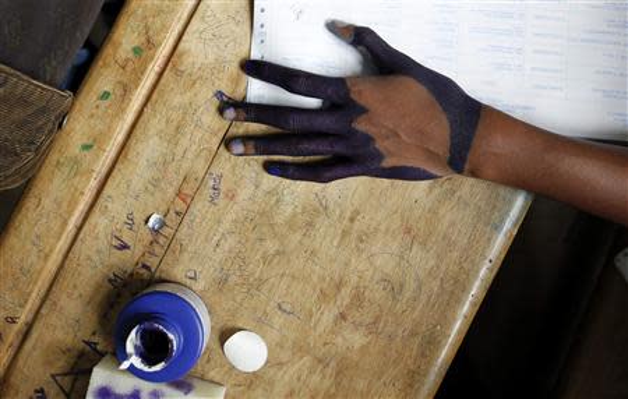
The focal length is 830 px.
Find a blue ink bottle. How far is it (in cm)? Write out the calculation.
Position in the image: (162, 332)
Opposite edges: (131, 373), (193, 292)
Size in pixels = sqrt((193 - 131)^2 + (373 - 292)^2) = 102 px
Physical size: about 7.0 cm
Depth = focal length * physical size / size in pixels = 830 * 7.0 / 102 = 57.0 cm
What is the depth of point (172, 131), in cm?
59.6
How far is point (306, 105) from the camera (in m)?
0.59
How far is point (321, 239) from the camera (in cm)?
59.6
